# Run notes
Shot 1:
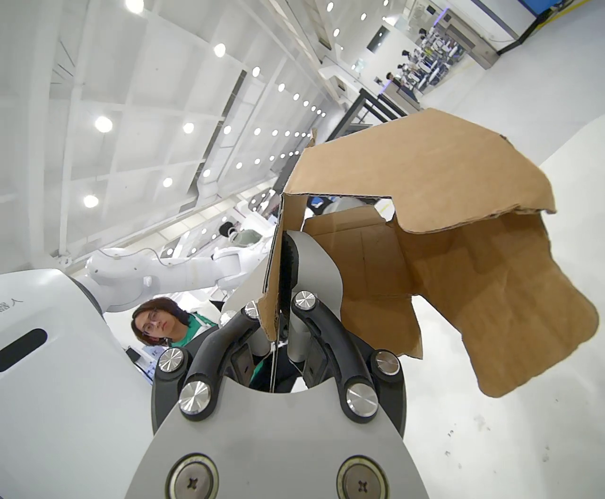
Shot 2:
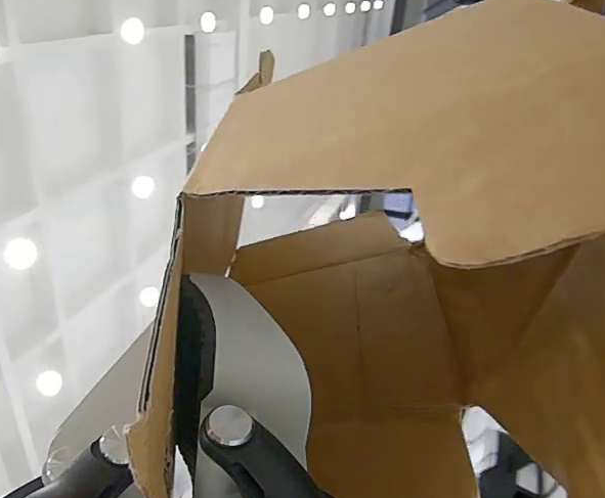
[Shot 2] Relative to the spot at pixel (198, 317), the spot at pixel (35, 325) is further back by 11.4 feet.
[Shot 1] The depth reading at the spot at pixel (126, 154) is 11.2 feet.
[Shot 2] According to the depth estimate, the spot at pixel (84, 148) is 12.5 feet from the camera.
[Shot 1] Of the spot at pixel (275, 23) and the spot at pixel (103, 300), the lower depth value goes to the spot at pixel (103, 300).
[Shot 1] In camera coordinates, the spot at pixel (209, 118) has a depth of 13.9 feet.
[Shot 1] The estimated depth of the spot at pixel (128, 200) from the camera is 13.0 feet.
